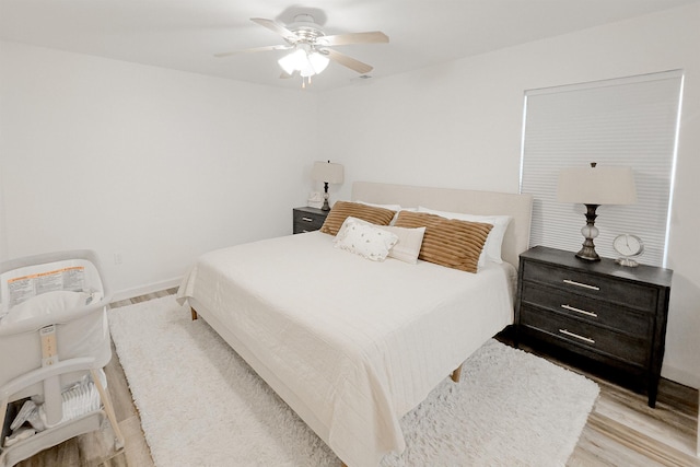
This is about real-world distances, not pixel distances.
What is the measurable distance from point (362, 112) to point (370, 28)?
5.97ft

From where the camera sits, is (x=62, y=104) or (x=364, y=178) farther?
(x=364, y=178)

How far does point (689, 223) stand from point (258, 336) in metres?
2.83

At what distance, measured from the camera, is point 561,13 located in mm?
2287

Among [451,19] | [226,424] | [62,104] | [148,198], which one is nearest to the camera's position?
[226,424]

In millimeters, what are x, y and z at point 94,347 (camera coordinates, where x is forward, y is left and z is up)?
(1676, 1227, -546)

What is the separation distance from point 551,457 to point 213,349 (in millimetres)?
2263

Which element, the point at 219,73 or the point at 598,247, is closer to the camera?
the point at 598,247

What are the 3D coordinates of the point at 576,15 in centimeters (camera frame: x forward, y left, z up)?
(232, -151, 145)

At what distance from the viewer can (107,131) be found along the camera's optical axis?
3.42m

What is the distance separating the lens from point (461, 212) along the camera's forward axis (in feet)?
10.9

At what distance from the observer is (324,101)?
4891mm

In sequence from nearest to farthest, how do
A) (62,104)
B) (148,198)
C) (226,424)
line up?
(226,424), (62,104), (148,198)

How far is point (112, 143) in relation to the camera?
346 centimetres

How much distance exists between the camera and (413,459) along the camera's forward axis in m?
1.73

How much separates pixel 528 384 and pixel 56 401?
8.65 feet

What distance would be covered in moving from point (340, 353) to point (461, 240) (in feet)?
5.02

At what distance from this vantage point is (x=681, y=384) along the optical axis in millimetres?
2340

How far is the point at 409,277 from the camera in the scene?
246cm

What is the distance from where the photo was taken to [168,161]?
384 cm

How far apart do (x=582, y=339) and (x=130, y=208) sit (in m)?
4.20

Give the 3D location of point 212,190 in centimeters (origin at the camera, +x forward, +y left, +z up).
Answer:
(421, 166, 52)
